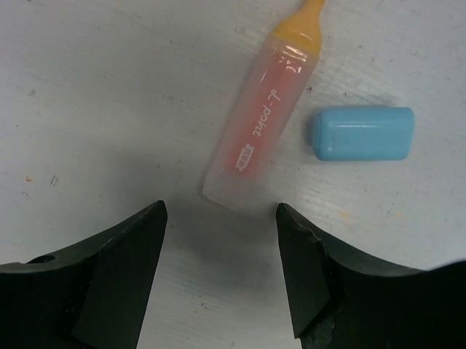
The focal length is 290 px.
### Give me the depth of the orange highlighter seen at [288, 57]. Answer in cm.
That's 11.6 centimeters.

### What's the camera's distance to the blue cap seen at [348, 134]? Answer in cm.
Somewhere near 12.0 centimeters.

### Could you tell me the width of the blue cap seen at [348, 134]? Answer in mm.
Somewhere near 23 millimeters.

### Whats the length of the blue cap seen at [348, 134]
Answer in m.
That's around 0.041 meters.

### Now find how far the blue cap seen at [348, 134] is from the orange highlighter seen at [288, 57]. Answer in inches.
Best guess: 1.6 inches.

